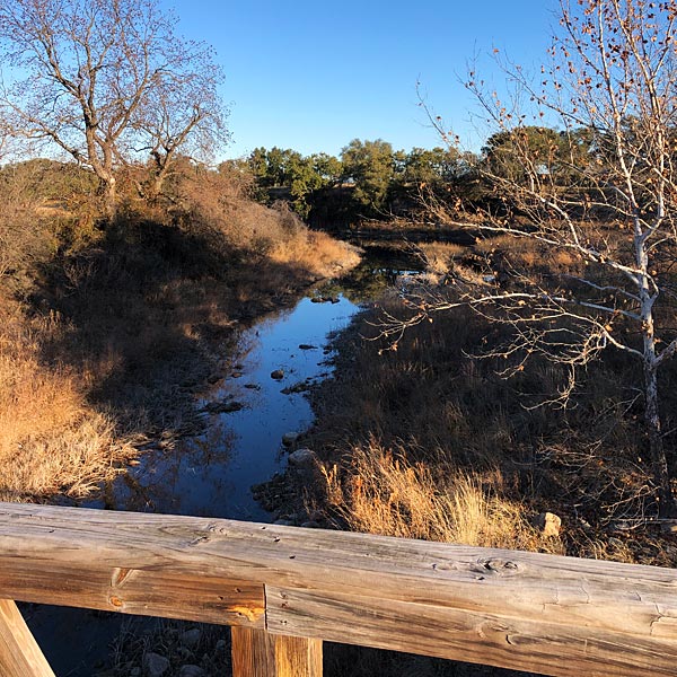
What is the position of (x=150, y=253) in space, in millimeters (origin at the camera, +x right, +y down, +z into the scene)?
(-6842, -3102, 19156)

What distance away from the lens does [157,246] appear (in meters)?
20.1

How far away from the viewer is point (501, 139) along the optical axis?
17.4ft

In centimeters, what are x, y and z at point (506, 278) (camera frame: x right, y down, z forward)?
(516, -186, 1619)

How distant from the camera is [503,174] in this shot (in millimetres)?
6402

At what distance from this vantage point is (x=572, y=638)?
3.23ft

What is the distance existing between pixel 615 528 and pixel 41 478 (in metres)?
7.04

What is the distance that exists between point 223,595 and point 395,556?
1.24 ft

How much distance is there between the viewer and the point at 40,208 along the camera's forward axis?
49.3ft

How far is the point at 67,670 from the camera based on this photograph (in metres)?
4.47

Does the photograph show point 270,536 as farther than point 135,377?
No

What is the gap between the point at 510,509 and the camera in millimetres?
5270

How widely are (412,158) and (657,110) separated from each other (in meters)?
48.3

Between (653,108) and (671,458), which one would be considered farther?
(671,458)

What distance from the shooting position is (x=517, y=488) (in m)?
5.77

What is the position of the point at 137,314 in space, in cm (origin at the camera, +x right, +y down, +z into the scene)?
(-582, -70, 1519)

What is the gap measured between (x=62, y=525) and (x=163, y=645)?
402 centimetres

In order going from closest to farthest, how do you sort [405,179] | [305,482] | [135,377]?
[305,482] < [135,377] < [405,179]

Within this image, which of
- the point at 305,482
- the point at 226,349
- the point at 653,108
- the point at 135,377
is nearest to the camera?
the point at 653,108

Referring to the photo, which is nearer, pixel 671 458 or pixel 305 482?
pixel 671 458

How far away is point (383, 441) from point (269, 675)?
6.62 metres

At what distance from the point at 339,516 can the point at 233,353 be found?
29.6 ft

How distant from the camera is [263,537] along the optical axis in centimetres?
121
